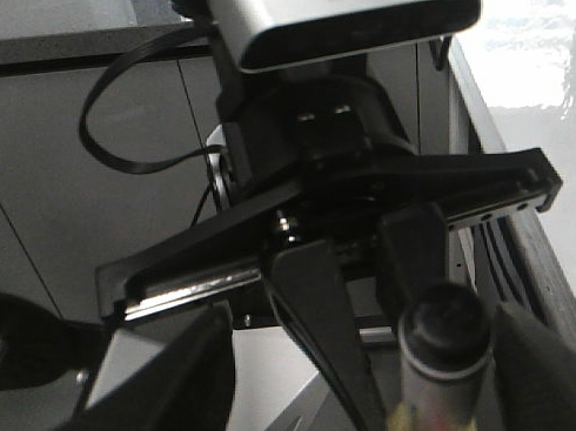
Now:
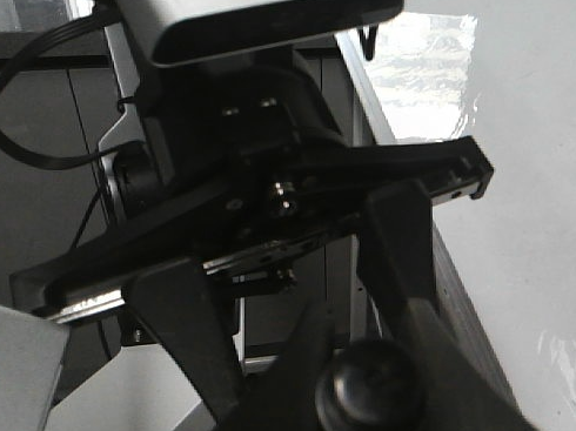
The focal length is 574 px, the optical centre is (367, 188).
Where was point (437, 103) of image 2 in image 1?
[541, 81]
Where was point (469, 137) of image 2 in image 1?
moved
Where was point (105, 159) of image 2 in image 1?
[213, 155]
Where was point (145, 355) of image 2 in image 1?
[255, 339]
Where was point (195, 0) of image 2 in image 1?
moved
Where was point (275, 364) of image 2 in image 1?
on the gripper
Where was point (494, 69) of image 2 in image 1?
out of view
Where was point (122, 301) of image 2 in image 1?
moved
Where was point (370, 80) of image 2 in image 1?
[468, 59]
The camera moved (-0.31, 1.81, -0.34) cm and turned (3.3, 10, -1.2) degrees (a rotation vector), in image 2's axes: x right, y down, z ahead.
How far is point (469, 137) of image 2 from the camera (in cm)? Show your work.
Match in image 1: it moved, so can't triangulate
Estimated depth ≈ 21.3 cm
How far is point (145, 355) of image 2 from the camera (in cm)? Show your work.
Match in image 1: (255, 339)
Lens distortion: small
Without the rotation = (255, 339) rotated by (-3.3, -10, 1.2) degrees = (139, 380)
Disparity in y = 380 − 355 = 25 px
Pixels from centre = 380 − 188 = 192 px
Depth = (focal length × move down − pixels from centre × move ahead) ÷ disparity = (574 × 1.81 − 192 × (-0.34)) ÷ 25 = (1038.94 − (-65.28)) ÷ 25 = 1104.22 ÷ 25 = 44.2 cm
